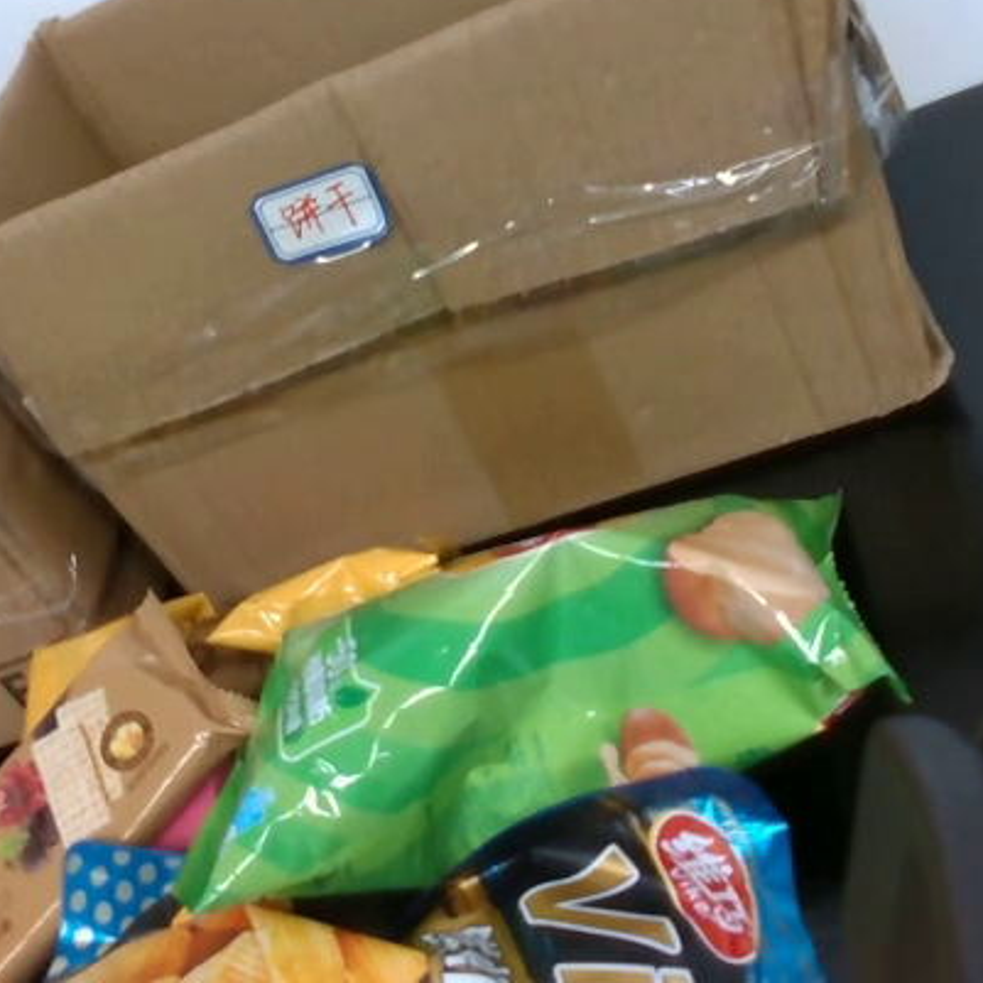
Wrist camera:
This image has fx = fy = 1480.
[request] What depth would a depth sensor at the camera report for the tan snack packet at (138,731)?
[reply] 45.2 cm
[request] What's the minimum gripper opening that fits around the green bag at (643,645)?
[reply] 6.6 cm
[request] what length is the green bag at (643,645)
[reply] 17.3 cm
